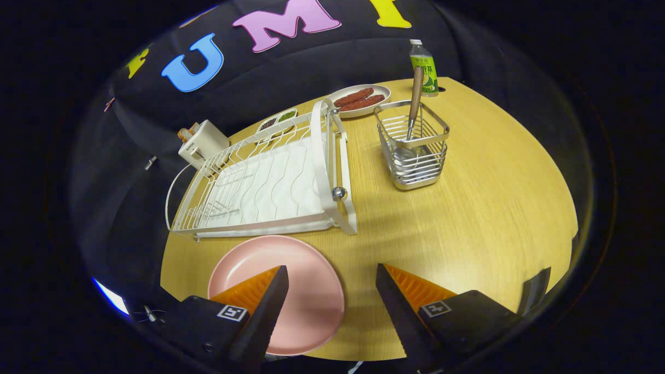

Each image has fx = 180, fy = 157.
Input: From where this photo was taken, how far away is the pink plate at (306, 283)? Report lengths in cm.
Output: 19.7 cm
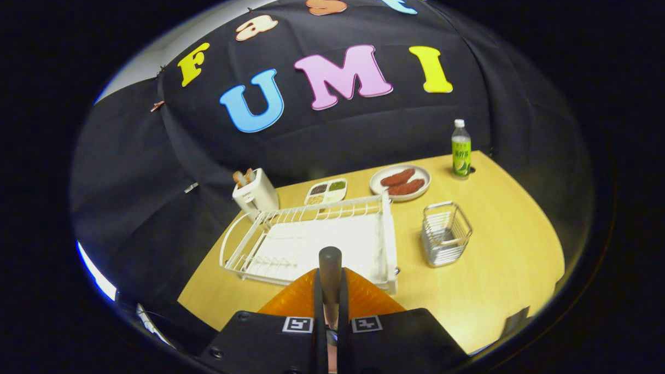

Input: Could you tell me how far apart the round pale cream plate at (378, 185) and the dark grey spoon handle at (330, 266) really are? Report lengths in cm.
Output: 50.7 cm
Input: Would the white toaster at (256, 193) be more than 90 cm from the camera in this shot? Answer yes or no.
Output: No
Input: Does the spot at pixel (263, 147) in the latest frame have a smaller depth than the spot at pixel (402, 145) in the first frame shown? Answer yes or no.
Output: No
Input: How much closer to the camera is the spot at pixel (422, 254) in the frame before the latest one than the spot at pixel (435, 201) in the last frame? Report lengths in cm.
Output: 25.2 cm
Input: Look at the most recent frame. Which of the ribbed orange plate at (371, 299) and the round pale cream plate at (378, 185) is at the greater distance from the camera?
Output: The round pale cream plate
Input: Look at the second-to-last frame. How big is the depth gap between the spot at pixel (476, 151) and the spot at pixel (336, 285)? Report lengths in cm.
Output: 5.1 cm
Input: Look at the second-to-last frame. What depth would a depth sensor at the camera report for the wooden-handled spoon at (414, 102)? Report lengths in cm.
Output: 19.8 cm
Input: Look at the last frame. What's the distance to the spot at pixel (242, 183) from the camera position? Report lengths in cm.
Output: 60.7 cm
